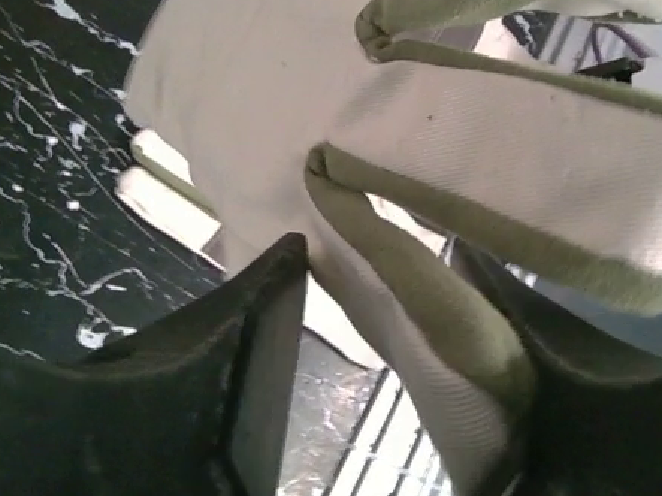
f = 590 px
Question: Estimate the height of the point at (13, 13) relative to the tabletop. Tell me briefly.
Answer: It's 0.0 cm up.

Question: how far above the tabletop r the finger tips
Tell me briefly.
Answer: I'd estimate 30.8 cm.

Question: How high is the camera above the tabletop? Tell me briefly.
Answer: The camera is at 44.4 cm.

